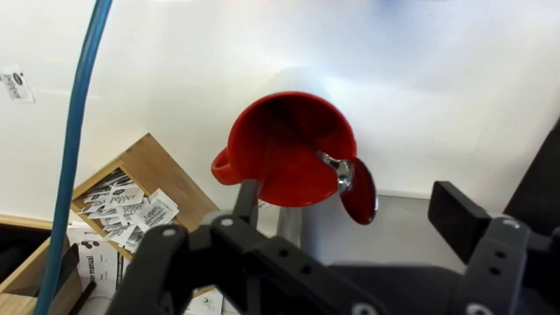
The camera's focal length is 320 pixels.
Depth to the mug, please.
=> It's roughly 28.8 cm from the lens.
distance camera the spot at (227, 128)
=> Close to 34.0 cm.
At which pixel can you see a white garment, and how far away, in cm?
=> No white garment in view, so I can't say.
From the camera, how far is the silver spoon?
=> Somewhere near 20.5 cm.
